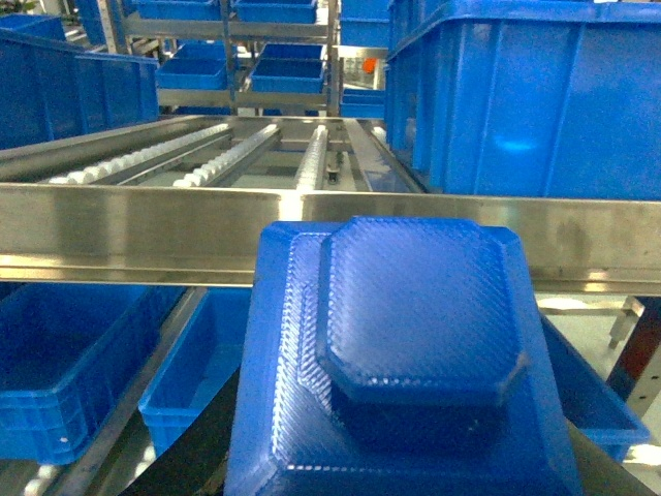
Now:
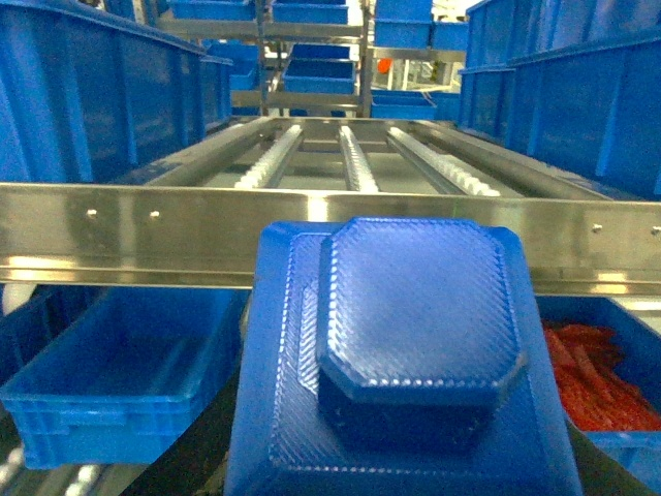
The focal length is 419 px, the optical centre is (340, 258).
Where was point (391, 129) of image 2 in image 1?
[319, 128]
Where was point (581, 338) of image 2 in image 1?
hidden
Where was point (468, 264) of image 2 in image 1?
moved
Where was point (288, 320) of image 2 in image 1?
moved
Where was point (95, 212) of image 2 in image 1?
out of view
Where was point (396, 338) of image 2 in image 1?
moved
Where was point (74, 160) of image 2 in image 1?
out of view
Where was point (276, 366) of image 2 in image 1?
moved
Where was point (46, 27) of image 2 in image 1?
out of view
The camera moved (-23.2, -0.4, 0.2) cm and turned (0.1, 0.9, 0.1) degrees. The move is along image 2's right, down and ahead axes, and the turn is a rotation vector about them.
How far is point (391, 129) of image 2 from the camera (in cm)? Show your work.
Same point in image 1: (319, 128)
Lens distortion: small
With the camera's turn undone = (319, 128) rotated by (-0.1, -0.9, -0.1) degrees = (312, 129)
Parallax in x = 312 - 391 = -79 px
Pixels from centre = 312 - 340 = -28 px
Depth = (focal length × move right - pixels from centre × move ahead) / parallax = (419 × (-23.2) - (-28) × 0.2) / (-79) = (-9720.8 - (-5.6)) / (-79) = -9715.2 / (-79) = 123.0 cm
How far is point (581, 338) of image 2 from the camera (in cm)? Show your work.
Same point in image 1: hidden, so can't triangulate
Depth by eye ≈ 99.1 cm
